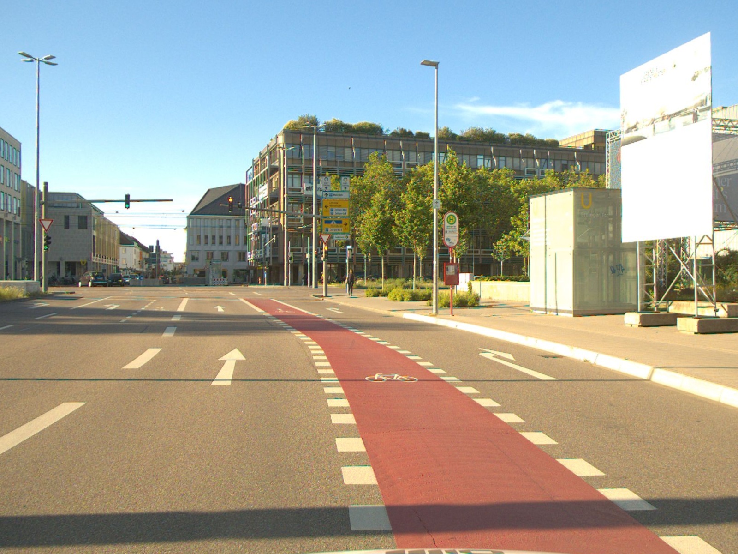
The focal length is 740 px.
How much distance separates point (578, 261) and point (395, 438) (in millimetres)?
19312

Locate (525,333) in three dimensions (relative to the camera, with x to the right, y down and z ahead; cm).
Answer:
(372, 128, 1757)

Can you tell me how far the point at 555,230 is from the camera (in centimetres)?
2630

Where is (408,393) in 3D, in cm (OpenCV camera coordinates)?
(51, 144, 966)

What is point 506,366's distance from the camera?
12.5 meters

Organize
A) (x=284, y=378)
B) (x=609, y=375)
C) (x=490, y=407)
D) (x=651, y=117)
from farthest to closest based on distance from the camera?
(x=651, y=117) → (x=609, y=375) → (x=284, y=378) → (x=490, y=407)

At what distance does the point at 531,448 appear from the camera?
6645 mm

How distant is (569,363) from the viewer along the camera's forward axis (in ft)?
43.3

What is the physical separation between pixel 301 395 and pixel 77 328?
12.5 meters

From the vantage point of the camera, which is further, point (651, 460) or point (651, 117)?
point (651, 117)

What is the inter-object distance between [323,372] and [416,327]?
10396mm

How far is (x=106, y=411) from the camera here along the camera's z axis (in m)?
8.19

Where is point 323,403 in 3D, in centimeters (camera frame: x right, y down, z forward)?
(-54, 141, 879)

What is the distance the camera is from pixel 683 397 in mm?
9552

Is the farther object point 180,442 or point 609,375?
point 609,375

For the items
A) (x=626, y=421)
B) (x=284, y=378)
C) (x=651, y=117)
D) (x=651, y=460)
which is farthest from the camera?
(x=651, y=117)

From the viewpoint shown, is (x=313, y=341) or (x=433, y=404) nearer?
(x=433, y=404)

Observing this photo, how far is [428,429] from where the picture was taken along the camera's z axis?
735 centimetres

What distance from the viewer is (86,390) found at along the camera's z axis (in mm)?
9514

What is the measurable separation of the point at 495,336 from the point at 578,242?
7476 millimetres

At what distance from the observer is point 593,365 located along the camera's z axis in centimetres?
1283

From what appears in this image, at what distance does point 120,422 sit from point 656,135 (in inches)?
656

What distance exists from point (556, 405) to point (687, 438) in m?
1.95
